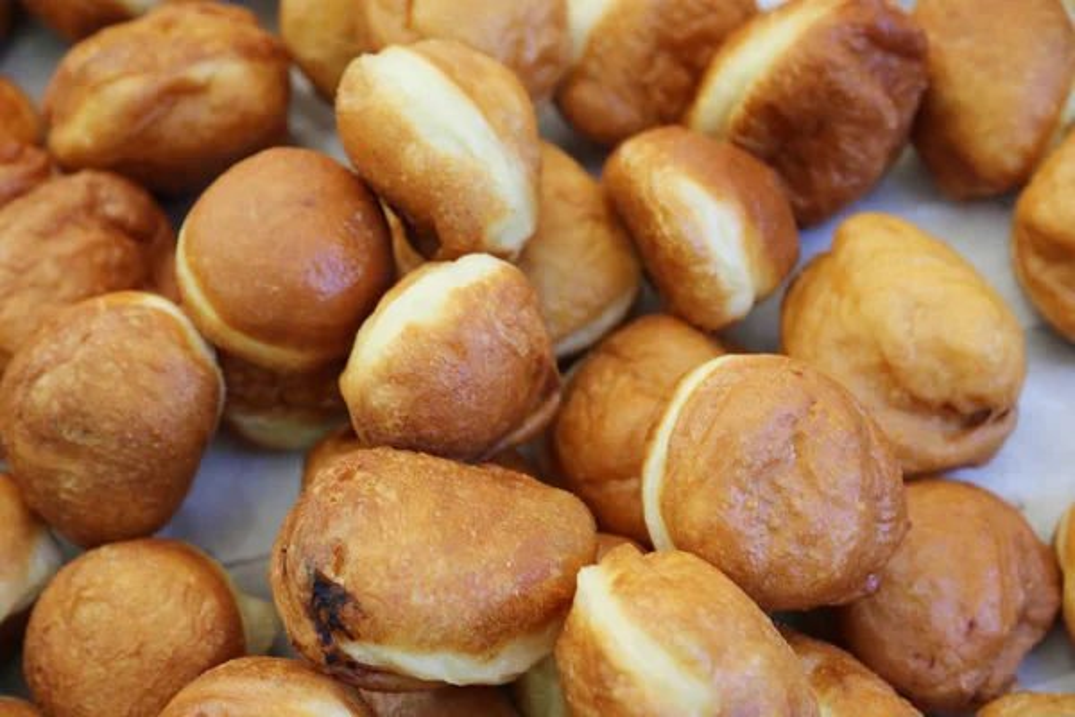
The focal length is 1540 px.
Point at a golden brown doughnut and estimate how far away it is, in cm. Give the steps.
Pixel: (425, 570)
Opposite edges: (271, 578), (593, 556)
Size in pixels = sqrt((593 - 271)^2 + (578 - 556)^2) = 323 px
Real size ≈ 7.8 cm
Distance = focal length * real size / size in pixels = 1540 * 7.8 / 323 = 37.2 cm
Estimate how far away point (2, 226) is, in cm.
47.4
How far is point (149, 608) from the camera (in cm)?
41.8
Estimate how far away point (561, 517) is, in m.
0.39
